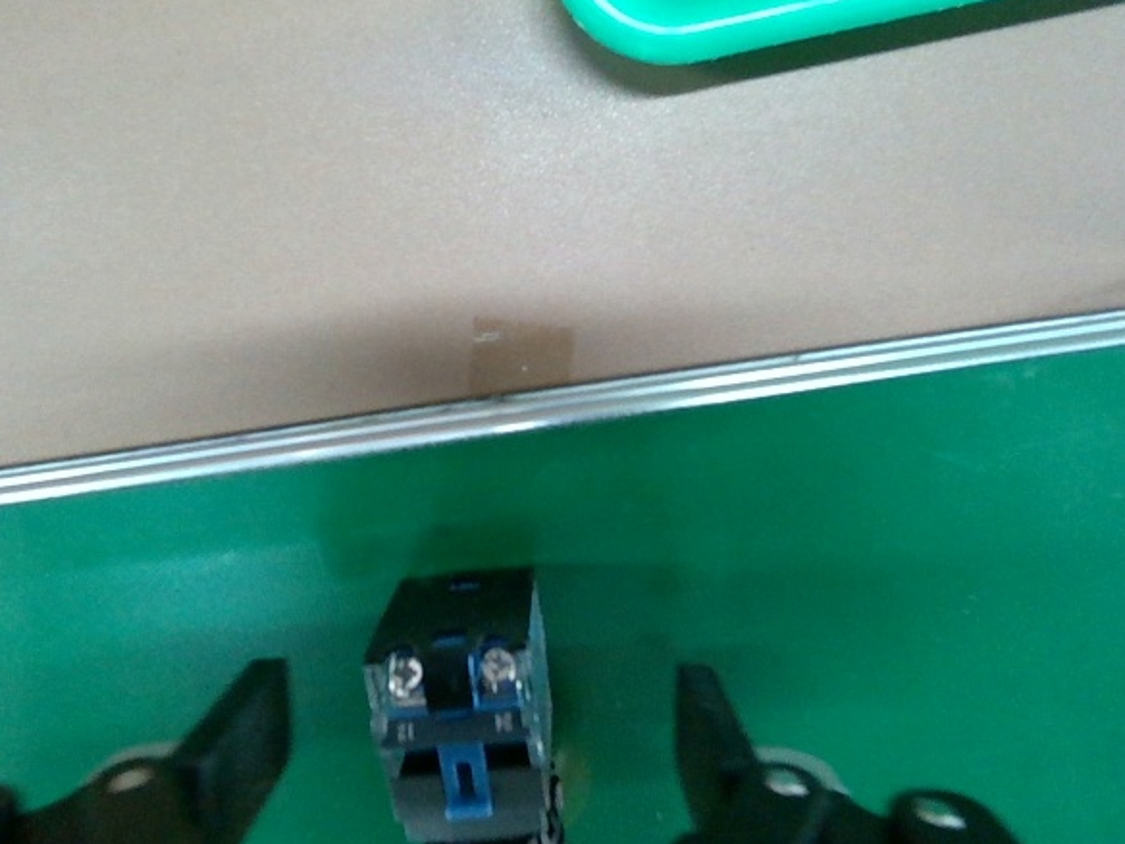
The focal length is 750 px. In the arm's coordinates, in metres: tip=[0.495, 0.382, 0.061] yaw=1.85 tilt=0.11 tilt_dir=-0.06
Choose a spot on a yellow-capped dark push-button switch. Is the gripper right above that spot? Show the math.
Yellow-capped dark push-button switch: at (457, 706)
Going straight down, the gripper lands at: (489, 691)
Error right in the picture ≈ -0.002 m
Error up in the picture ≈ 0.018 m (as if seen from straight overhead; perspective puts the point's pixel below the landing spot)
Picture right, in the arm's axes = (cos(yaw), sin(yaw)) = (cos(1.85), sin(1.85)) = (-0.276, 0.961)
Picture up, in the arm's axes = (-sin(yaw), cos(yaw)) = (-0.961, -0.276)
Move = error right × picture right + error up × picture up = -0.002 × (-0.276, 0.961) + 0.018 × (-0.961, -0.276) = (-0.017, -0.007) m
Goal = tip + move = (0.495, 0.382) + (-0.017, -0.007) = (0.478, 0.375) m
Length of the move = √((-0.017)² + (-0.007)²) = 0.018 m
Lined up (within 0.02 m)? 0.018 < 0.02, so yes
